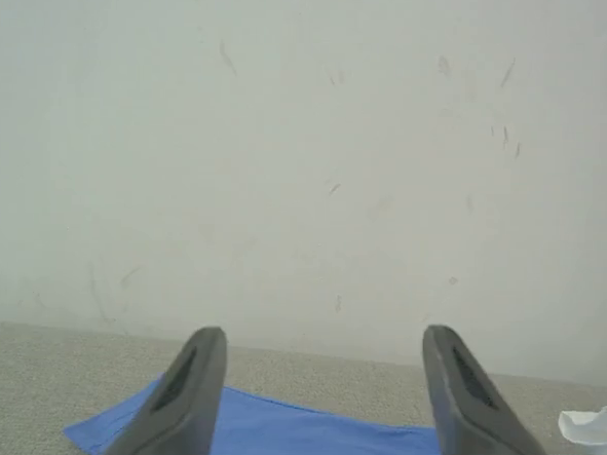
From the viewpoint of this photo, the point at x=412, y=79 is 50.1 centimeters away.
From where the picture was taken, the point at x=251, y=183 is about 53.0 centimeters away.
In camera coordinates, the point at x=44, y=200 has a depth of 53.0 centimeters.
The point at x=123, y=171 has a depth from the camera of 52.3 centimeters.
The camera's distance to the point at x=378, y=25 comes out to 48.5 centimeters.
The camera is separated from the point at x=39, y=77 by 49.3 centimeters.
